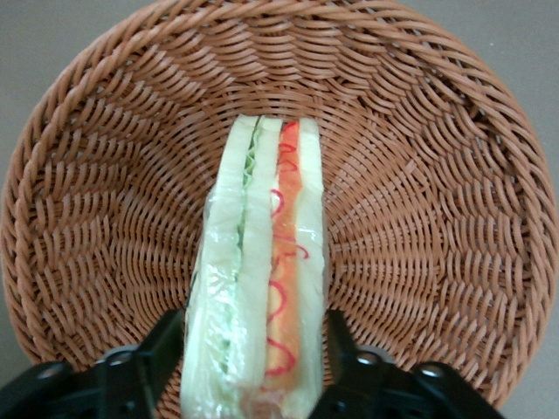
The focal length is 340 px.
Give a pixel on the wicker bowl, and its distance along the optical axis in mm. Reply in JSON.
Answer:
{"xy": [437, 192], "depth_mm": 212}

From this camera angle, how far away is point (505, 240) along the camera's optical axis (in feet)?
0.608

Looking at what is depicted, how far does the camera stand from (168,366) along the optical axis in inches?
5.31

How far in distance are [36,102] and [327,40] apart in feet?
0.620

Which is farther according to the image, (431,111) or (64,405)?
(431,111)

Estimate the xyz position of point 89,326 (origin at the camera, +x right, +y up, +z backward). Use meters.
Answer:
(-0.120, -0.070, -0.210)

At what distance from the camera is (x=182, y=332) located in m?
0.156

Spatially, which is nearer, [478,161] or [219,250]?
[219,250]

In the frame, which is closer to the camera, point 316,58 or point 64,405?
point 64,405

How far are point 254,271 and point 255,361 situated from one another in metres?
0.033

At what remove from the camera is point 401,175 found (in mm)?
208

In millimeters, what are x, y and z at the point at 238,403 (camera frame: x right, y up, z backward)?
(-14, -63, -111)

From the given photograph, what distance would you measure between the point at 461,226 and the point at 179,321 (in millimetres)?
169

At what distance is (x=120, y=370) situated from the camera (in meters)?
0.106

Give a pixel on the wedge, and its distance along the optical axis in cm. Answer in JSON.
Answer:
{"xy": [262, 279], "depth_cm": 13.1}

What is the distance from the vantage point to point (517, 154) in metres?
0.163

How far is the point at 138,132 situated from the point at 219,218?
0.308ft

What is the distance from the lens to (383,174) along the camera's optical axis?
0.210 metres

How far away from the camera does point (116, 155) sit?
200 millimetres
